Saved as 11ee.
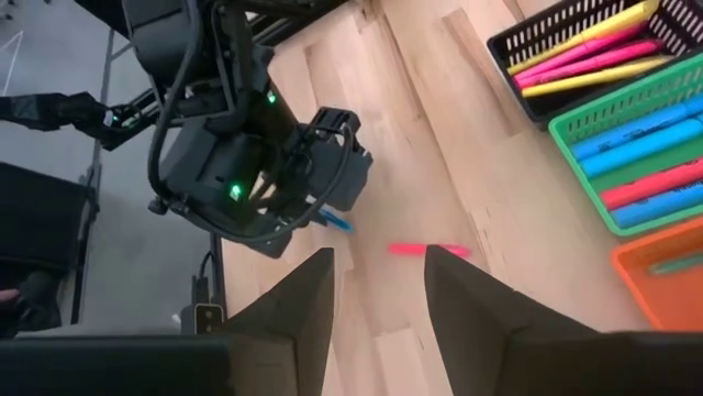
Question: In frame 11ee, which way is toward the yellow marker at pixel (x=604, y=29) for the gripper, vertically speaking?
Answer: up

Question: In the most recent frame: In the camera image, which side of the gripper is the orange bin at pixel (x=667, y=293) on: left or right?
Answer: right

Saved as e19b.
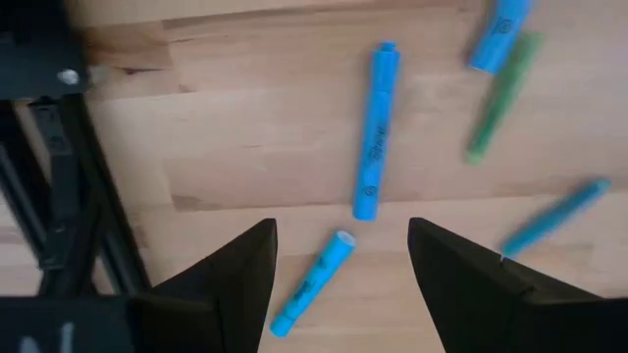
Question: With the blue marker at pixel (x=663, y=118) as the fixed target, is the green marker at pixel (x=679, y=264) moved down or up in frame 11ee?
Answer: up

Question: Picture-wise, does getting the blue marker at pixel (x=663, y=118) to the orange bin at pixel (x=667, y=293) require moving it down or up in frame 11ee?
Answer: down

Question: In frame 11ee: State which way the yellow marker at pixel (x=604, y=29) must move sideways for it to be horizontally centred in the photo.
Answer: left

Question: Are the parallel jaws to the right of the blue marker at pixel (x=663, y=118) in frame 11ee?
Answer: Nope

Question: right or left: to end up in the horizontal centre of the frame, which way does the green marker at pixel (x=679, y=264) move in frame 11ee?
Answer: left

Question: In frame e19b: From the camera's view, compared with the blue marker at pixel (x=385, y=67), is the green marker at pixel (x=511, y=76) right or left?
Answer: right

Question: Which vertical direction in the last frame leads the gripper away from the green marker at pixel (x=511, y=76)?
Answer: down

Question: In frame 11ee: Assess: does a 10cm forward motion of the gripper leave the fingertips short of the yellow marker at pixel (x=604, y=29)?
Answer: Yep

